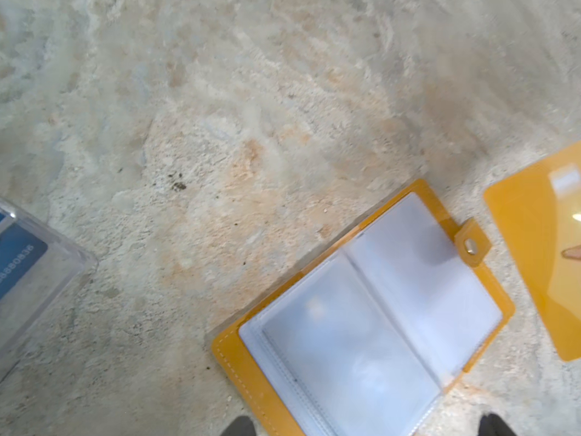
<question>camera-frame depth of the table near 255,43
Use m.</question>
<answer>That's 0.257 m.</answer>
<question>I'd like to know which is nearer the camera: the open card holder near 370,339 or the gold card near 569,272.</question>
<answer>The gold card is the nearer one.</answer>
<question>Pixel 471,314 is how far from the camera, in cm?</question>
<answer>The camera is 20.9 cm from pixel 471,314.</answer>
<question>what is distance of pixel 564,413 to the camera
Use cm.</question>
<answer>About 20.6 cm from the camera.</answer>
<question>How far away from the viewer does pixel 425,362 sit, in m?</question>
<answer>Maybe 0.196 m.</answer>
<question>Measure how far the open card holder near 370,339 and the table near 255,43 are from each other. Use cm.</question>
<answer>They're about 19.4 cm apart.</answer>
